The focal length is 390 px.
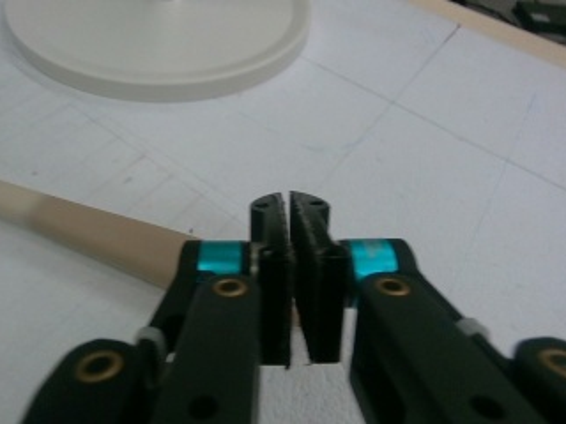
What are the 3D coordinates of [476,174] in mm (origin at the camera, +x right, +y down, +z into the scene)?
(98, -20, 207)

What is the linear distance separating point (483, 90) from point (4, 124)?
0.920 feet

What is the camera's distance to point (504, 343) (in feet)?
0.50

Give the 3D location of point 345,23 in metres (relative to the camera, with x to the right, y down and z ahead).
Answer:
(0.046, -0.142, 0.295)

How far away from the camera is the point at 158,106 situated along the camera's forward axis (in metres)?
0.21

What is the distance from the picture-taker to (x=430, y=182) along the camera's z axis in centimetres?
19.9

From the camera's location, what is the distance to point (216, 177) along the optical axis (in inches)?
7.32

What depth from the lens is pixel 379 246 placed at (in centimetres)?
8.2

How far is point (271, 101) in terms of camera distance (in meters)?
0.23

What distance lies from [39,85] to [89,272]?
128 millimetres

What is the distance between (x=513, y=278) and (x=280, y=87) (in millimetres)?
158

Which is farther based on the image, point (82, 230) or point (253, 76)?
point (253, 76)

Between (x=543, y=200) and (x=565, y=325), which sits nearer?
(x=565, y=325)

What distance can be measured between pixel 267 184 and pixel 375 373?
0.427 feet

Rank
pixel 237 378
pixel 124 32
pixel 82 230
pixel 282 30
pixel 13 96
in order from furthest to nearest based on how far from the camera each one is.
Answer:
pixel 282 30, pixel 124 32, pixel 13 96, pixel 82 230, pixel 237 378

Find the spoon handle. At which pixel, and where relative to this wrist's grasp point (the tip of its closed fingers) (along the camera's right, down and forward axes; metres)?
[50,216], offset (-0.092, -0.007, 0.034)

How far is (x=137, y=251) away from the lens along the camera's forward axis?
14.2 cm

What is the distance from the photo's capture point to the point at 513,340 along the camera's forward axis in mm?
153
